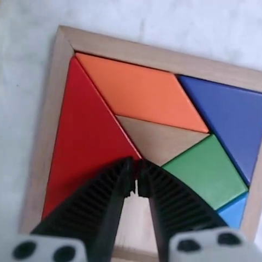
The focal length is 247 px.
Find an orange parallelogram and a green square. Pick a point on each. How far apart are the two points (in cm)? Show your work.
Orange parallelogram: pixel (140, 92), depth ≈ 12.1 cm
Green square: pixel (206, 172), depth ≈ 12.6 cm
Gap in the image plane ≈ 5.2 cm
Depth gap = 12.6 - 12.1 = 0.5 cm
Straight-line distance = sqrt(gap in the image plane^2 + depth gap^2) = sqrt(5.2^2 + 0.5^2) = 5.2 cm
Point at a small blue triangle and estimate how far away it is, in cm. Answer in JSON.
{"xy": [234, 212], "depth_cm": 12.9}
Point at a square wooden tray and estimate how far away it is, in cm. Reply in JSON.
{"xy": [170, 57], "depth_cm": 12.0}
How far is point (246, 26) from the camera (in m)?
0.126
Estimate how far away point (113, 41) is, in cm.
11.9
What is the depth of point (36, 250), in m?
0.072
